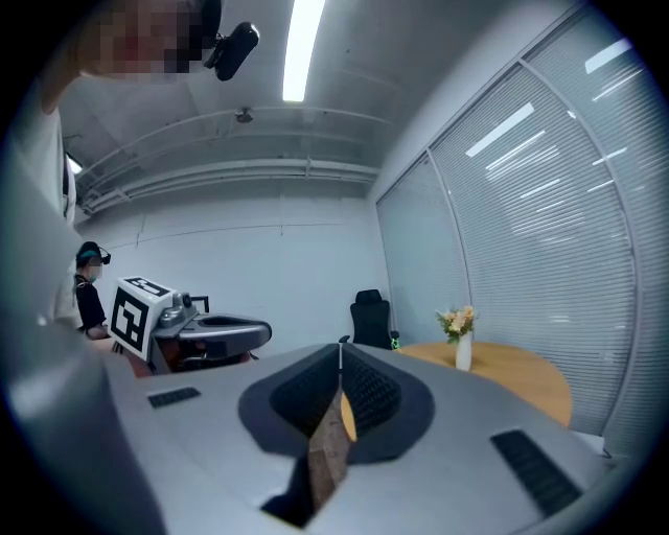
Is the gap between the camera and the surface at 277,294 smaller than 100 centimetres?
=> No
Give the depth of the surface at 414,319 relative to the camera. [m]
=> 1.596 metres
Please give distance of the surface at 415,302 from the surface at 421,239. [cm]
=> 66.6 centimetres
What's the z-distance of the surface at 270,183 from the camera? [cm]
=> 215.8 centimetres
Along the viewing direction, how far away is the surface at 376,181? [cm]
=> 206.6 centimetres
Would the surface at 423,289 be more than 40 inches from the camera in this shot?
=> Yes
